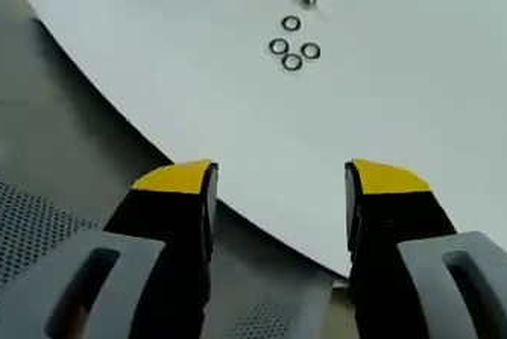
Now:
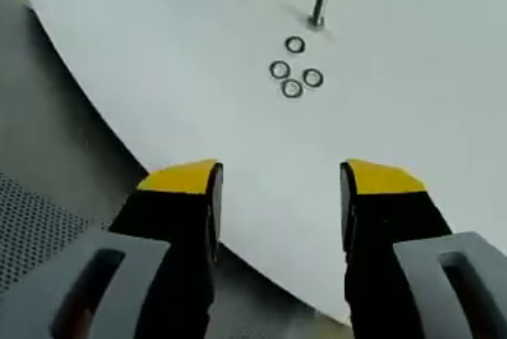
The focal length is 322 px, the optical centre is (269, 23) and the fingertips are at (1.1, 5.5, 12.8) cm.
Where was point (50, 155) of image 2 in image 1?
[66, 155]
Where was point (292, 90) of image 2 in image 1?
[292, 63]
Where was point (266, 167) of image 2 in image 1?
[271, 139]
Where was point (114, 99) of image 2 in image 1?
[124, 93]
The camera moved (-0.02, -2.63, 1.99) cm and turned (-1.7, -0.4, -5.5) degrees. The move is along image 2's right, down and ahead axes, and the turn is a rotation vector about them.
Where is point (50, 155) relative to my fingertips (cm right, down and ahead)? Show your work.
Match in image 1: (66, 155)
Lens distortion: too large to triangulate
Depth by eye ≈ 22.3 cm
Right of the camera ≈ -19.8 cm
Down from the camera ≈ 12.0 cm
From the fingertips = (right, down, depth) - fingertips = (-19.8, 12.0, 22.3) - (1.1, 5.5, 12.8) = (-20.9, 6.5, 9.5) cm
If I closed now, would that point be between the fingertips? no
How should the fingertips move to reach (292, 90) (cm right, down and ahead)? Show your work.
Match in image 1: (292, 63)
Lens distortion: small
Without the rotation = (292, 63) rotated by (1.7, 0.4, 5.5) degrees = (291, 55)
Disparity in y = 55 - 90 = -35 px
Pixels from centre = 55 - 23 = 32 px
Depth = (focal length * move down - pixels from centre * move ahead) / disparity = (322 * (-2.63) - 32 * 1.99) / (-35) = (-846.86 - 63.68) / (-35) = -910.54 / (-35) = 26.0 cm
Right of the camera = (x - centre x) * depth / focal length = (292 - 269) * 26.0 / 322 = 1.9 cm
Down from the camera = (y - centre y) * depth / focal length = (90 - 23) * 26.0 / 322 = 5.4 cm
From the fingertips = (right, down, depth) - fingertips = (1.9, 5.4, 26.0) - (1.1, 5.5, 12.8) = (0.8, -0.1, 13.2) cm
If I closed now, would that point be between the fingertips? no
